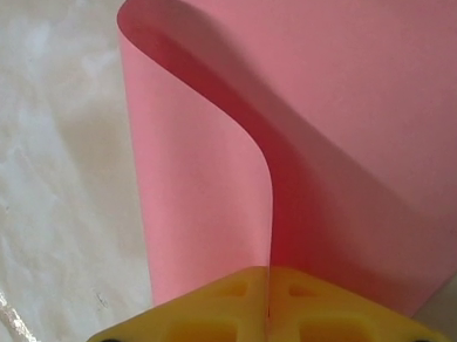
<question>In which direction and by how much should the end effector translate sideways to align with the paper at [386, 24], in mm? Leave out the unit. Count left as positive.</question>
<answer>-22</answer>
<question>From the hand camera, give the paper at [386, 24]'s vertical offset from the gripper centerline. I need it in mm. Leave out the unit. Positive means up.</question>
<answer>50</answer>
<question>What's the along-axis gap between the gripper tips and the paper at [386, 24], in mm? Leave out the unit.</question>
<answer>17</answer>
